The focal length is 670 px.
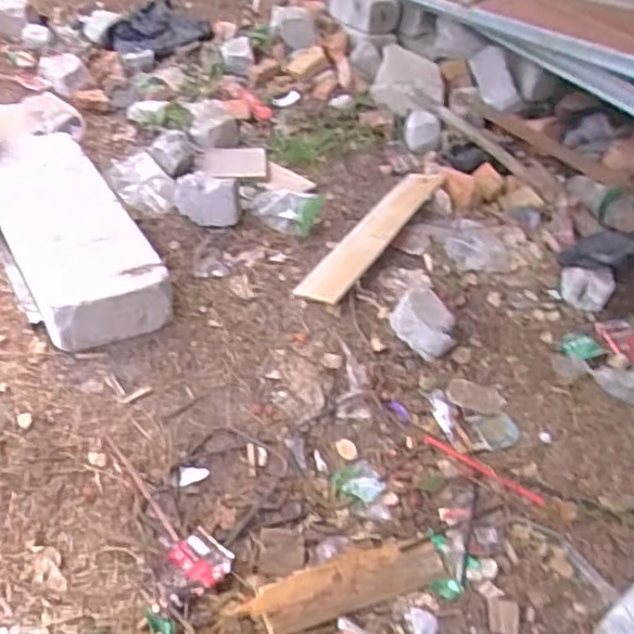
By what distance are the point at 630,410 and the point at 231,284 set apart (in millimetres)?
717

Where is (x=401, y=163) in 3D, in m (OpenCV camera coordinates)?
(0.201, -0.366, 1.600)

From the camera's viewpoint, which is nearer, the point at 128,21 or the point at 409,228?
the point at 409,228

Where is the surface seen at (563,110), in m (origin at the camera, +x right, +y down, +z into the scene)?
(0.603, -0.505, 1.636)

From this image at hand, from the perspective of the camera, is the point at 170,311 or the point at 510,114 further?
the point at 510,114

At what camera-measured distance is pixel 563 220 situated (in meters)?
1.45

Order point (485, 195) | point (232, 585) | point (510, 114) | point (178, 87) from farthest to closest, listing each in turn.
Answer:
point (178, 87)
point (510, 114)
point (485, 195)
point (232, 585)

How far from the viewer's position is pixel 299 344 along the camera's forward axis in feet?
3.80

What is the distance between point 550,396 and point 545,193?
0.58m

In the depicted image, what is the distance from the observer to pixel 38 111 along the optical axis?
5.262 ft

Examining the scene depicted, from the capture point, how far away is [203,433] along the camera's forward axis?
1.00 m

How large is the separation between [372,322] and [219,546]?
50.4 cm

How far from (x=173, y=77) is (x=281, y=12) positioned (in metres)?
0.37

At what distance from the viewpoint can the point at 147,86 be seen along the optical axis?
6.247 ft

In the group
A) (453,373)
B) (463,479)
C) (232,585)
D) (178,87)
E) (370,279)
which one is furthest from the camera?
(178,87)

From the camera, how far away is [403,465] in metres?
1.01

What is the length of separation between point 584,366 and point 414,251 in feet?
1.32

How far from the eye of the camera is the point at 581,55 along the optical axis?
4.598ft

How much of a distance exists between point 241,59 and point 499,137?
0.77 metres

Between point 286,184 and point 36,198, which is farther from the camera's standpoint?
point 286,184

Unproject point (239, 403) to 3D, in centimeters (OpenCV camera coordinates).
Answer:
(-12.2, 13.6, 105.7)

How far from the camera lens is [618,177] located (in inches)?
61.77

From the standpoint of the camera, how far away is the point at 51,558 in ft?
2.71
